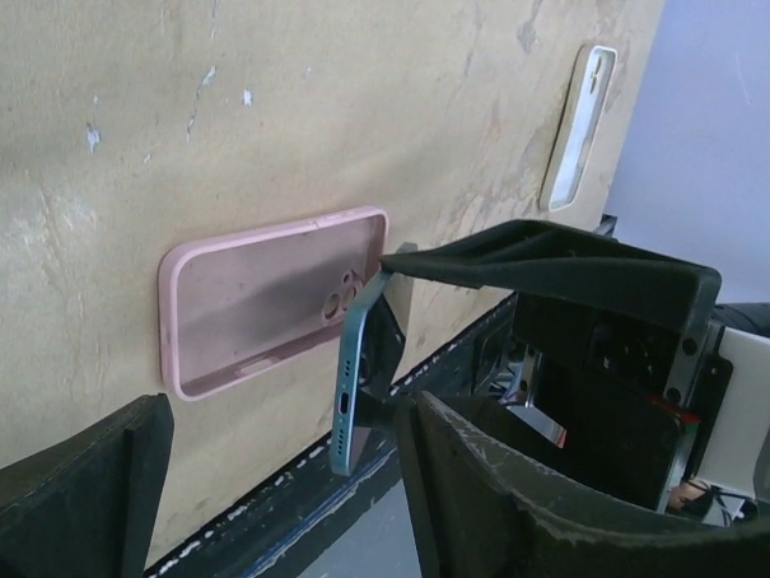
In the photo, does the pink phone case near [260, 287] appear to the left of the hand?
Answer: yes
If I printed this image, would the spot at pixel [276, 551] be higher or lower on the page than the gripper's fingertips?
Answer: lower
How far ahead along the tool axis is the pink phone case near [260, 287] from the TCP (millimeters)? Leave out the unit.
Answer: 112
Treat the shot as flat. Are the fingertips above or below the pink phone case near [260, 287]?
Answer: below
